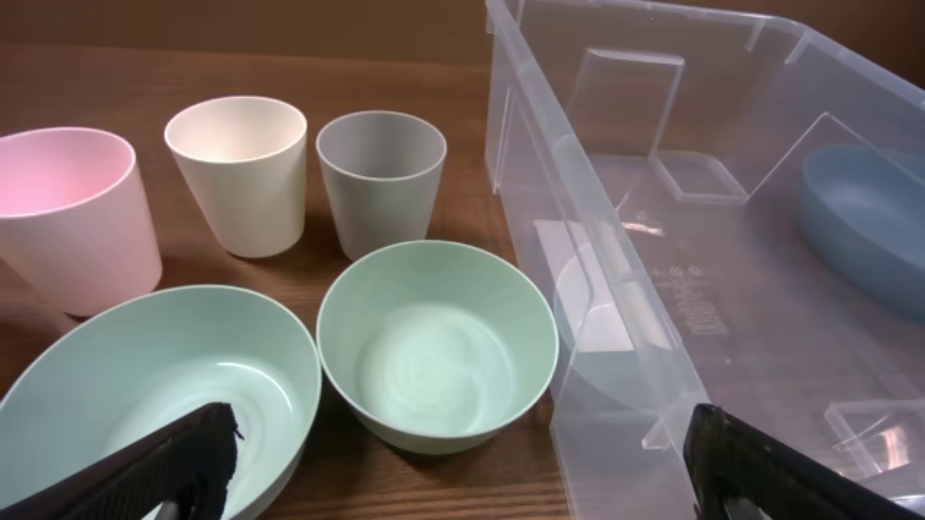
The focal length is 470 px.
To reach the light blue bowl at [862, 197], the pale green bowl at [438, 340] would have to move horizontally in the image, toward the right.
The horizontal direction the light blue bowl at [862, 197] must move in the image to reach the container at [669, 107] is left.
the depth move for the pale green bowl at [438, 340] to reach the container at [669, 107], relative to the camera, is farther
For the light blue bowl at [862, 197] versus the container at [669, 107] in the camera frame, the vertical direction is down.
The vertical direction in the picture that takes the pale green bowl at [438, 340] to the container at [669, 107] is up.
